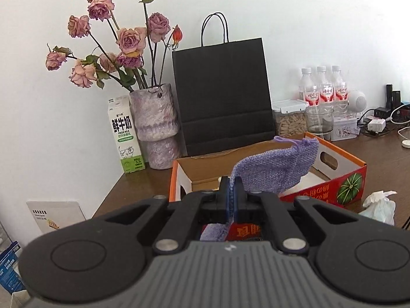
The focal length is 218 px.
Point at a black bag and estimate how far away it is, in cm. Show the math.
Location: (224, 95)
Opposite edges: (176, 88), (266, 75)
Size in pixels = √((266 - 176)² + (88 - 75)²) = 91 px
Real size ≈ 24.6 cm
Distance from the camera = focal length · real size / size in pixels = 218 · 24.6 / 91 = 58.9 cm
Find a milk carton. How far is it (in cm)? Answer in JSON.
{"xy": [125, 136], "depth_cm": 59.6}
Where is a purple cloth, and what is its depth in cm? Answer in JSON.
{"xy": [274, 169], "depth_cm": 15.9}
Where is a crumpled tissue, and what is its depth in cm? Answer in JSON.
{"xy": [379, 203], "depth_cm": 23.6}
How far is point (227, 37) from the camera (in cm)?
59.8
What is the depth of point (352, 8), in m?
0.657
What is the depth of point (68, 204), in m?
0.732
